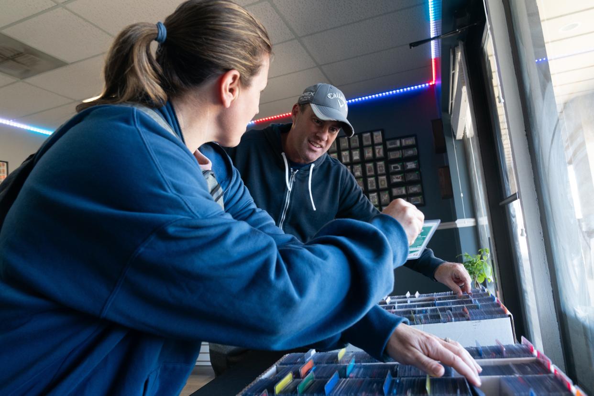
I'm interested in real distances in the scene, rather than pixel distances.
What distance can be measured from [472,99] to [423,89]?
257cm

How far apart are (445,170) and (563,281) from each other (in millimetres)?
3290

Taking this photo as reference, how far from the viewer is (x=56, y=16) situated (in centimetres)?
282

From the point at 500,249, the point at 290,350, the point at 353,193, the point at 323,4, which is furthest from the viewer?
the point at 323,4

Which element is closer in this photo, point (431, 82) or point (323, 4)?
point (323, 4)

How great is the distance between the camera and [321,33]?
326cm

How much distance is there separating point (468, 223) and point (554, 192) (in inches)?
131

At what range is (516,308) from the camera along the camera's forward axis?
2.30 meters

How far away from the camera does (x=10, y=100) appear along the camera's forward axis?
4.12m

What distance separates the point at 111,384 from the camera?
57 cm

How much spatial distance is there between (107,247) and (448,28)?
2.76 metres

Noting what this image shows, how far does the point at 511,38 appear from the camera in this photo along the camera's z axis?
1.41 metres

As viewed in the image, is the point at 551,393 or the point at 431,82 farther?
the point at 431,82

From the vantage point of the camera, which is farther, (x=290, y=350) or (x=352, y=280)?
(x=290, y=350)

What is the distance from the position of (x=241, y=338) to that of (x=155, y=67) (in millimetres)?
502

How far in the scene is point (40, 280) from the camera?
51 cm

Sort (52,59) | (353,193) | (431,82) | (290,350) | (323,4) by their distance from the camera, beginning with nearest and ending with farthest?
(290,350) < (353,193) < (323,4) < (52,59) < (431,82)

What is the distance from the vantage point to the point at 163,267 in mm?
487

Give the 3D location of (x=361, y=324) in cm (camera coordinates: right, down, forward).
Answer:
(13, 24, 78)

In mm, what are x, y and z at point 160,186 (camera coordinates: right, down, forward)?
(-173, -14, 509)

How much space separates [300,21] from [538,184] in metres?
2.32

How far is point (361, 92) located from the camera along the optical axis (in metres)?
4.80

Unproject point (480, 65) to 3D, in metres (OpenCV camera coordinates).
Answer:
(1.15, -0.83, 2.52)
